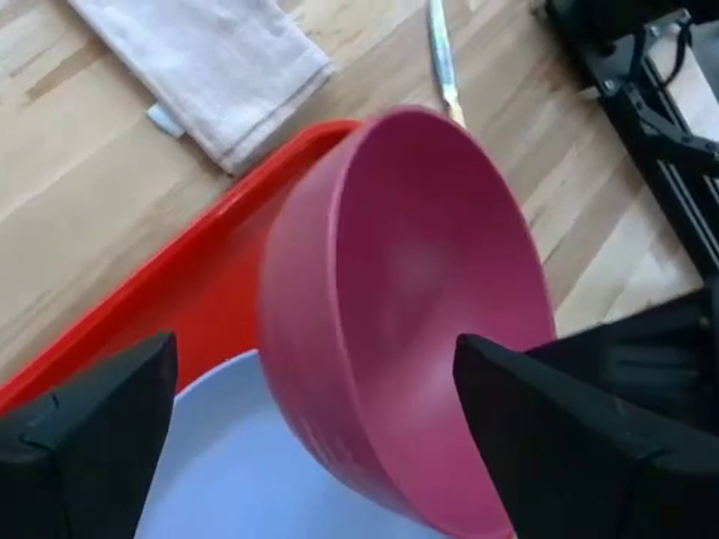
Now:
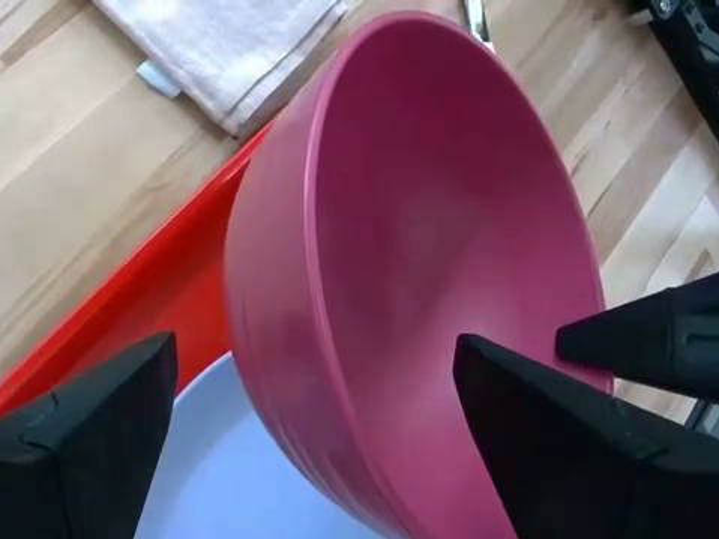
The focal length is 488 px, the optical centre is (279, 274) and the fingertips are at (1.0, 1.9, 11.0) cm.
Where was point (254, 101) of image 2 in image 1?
[249, 144]
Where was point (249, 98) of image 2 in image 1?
[245, 142]
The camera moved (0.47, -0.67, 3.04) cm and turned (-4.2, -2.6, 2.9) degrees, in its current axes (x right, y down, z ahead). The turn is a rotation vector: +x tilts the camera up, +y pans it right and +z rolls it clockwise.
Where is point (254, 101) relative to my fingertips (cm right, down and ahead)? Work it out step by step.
Same point in image 1: (249, 144)
Lens distortion: small
Without the rotation = (249, 144) rotated by (4.2, 2.6, -2.9) degrees = (263, 106)
Disparity in x = 263 - 254 = 9 px, too small to triangulate
Depth by eye ≈ 29.2 cm
Right of the camera = (x - centre x) * depth / focal length = (254 - 279) * 29.2 / 488 = -1.5 cm
Down from the camera = (y - centre y) * depth / focal length = (101 - 274) * 29.2 / 488 = -10.4 cm
Offset = (right, down, depth) - fingertips = (-1.5, -10.4, 29.2) - (1.0, 1.9, 11.0) = (-2.5, -12.3, 18.2) cm
Would closing now pinch that exact spot? no
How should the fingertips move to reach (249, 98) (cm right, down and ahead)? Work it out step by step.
Same point in image 1: (245, 142)
Lens distortion: small, but there's too little parallax to triangulate reliably
Depth by eye ≈ 29.1 cm
Right of the camera = (x - centre x) * depth / focal length = (249 - 279) * 29.1 / 488 = -1.8 cm
Down from the camera = (y - centre y) * depth / focal length = (98 - 274) * 29.1 / 488 = -10.5 cm
Offset = (right, down, depth) - fingertips = (-1.8, -10.5, 29.1) - (1.0, 1.9, 11.0) = (-2.8, -12.4, 18.1) cm
Would closing now pinch that exact spot? no
